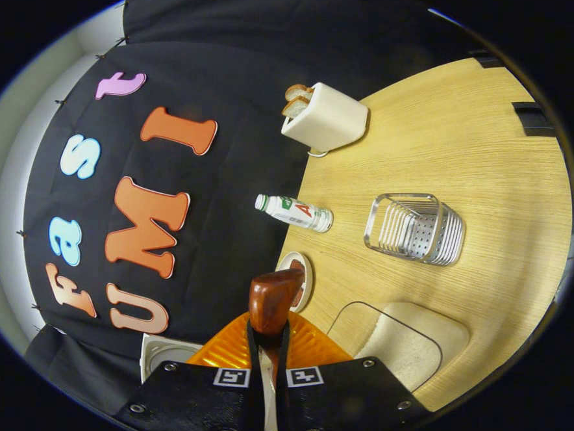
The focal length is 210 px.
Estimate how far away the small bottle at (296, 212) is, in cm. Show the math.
Physical span ~ 18.2 cm
Edges: (255, 199), (331, 224)
Apparent span = sqrt((331 - 255)**2 + (224 - 199)**2) = 80 px
Distance = focal length * physical span / apparent span = 210 * 18.2 / 80 = 47.8 cm
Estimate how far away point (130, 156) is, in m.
0.623
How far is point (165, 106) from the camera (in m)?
0.618
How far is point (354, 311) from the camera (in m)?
0.316
